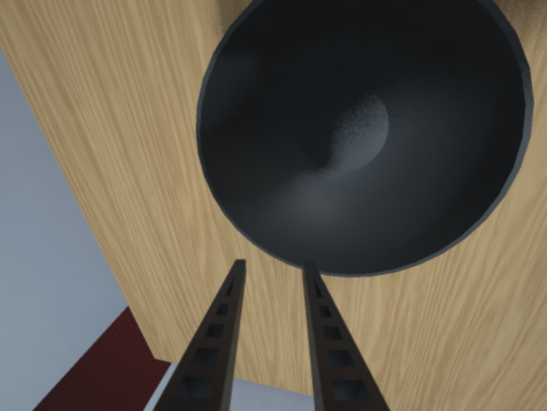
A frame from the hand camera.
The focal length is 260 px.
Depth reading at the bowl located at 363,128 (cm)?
21.1
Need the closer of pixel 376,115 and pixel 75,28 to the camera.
pixel 376,115
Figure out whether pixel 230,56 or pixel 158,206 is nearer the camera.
pixel 230,56
